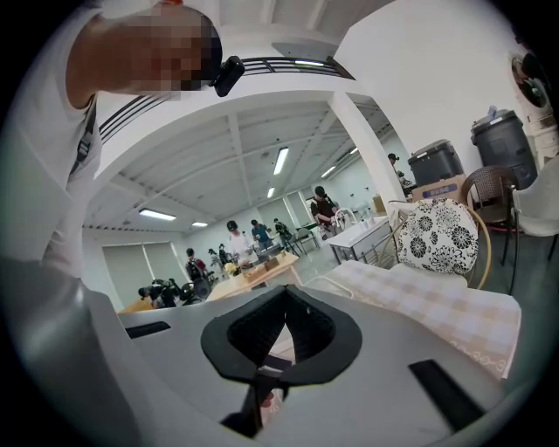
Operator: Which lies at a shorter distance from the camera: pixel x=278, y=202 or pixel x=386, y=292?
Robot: Pixel x=386, y=292
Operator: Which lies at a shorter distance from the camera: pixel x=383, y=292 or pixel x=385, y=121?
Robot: Pixel x=383, y=292
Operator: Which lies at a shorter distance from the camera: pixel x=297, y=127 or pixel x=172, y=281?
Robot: Pixel x=297, y=127
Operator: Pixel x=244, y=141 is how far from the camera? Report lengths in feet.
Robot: 6.8ft
